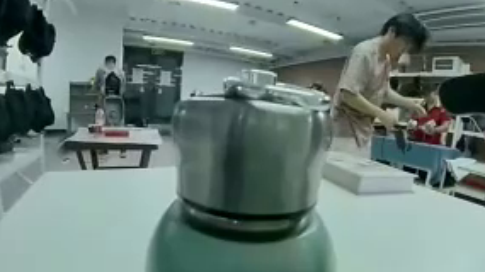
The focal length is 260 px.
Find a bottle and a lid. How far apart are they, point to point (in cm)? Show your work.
Bottle: at (239, 257), depth ~ 5.9 cm
Lid: at (251, 145), depth ~ 5.6 cm
Offset across the image ~ 2.7 cm
Depth offset = 5.9 - 5.6 = 0.3 cm
Total distance = sqrt(offset across the image**2 + depth offset**2) = sqrt(2.7**2 + 0.3**2) = 2.7 cm
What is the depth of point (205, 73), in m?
4.936
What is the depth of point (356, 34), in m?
4.589
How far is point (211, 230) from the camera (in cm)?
6.2
